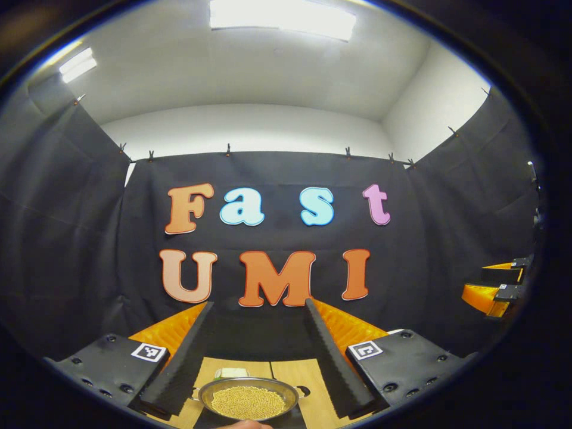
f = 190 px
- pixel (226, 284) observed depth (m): 0.731
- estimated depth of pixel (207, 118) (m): 1.651
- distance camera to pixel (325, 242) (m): 0.814
